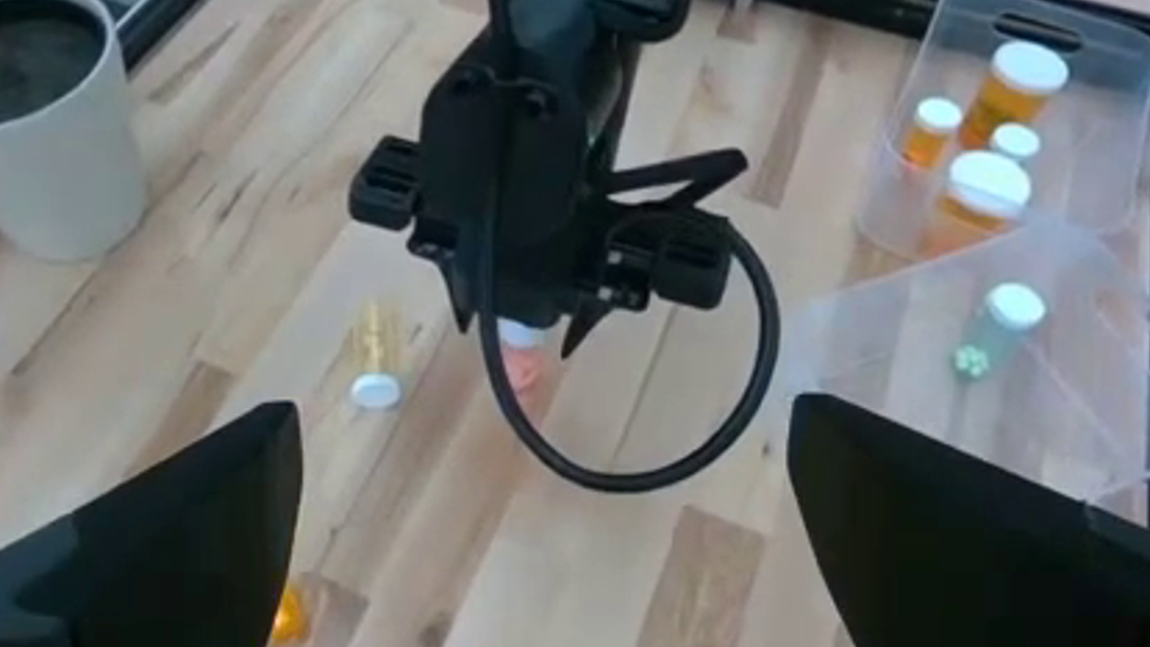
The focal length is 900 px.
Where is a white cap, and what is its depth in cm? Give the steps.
Position in the image: (1026, 65)
Edges: (993, 68), (1068, 68)
Size in the image = 1068 - 993 = 75 px
True size ≈ 4.8 cm
Depth = focal length × true size / size in the image = 900 × 4.8 / 75 = 57.6 cm
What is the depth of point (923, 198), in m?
0.55
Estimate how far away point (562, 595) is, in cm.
46.6
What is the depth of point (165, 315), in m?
0.57
